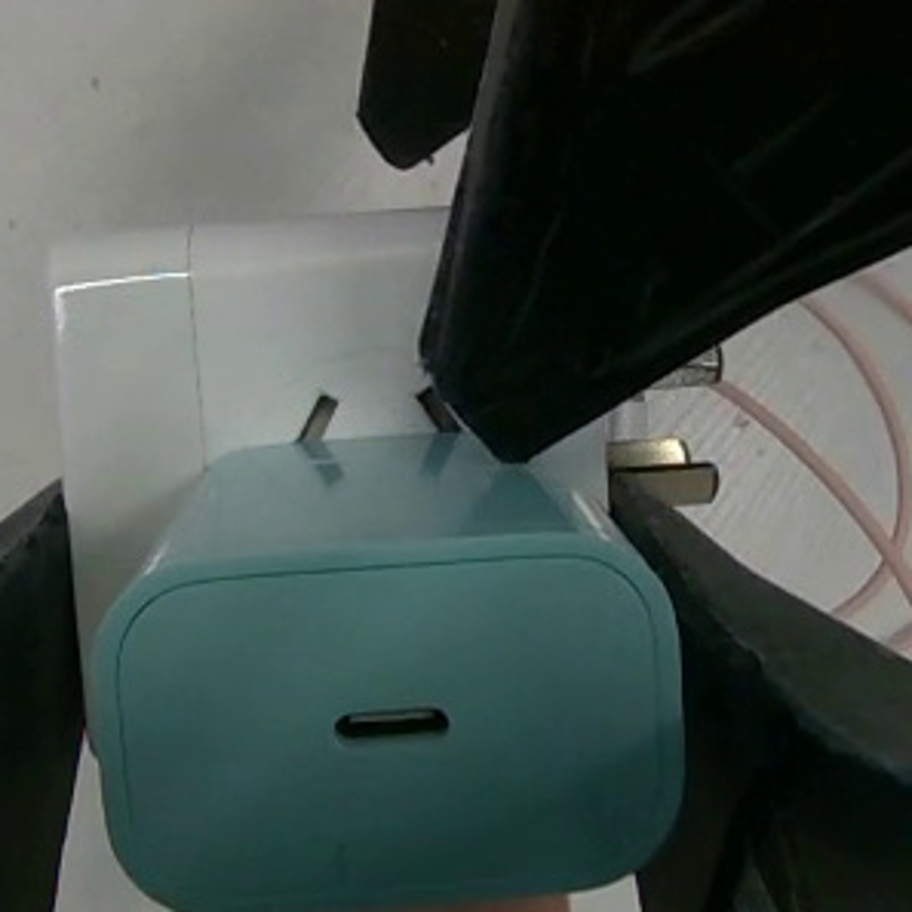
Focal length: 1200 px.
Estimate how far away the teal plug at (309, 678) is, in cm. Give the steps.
Actual span ≈ 4.3 cm
Edges: (89, 693), (677, 654)
Span in pixels = sqrt((677 - 89)^2 + (693 - 654)^2) = 589 px
Depth = focal length * actual span / span in pixels = 1200 * 4.3 / 589 = 8.8 cm
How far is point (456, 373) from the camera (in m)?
0.102
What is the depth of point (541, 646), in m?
0.088
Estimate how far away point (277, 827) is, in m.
0.089
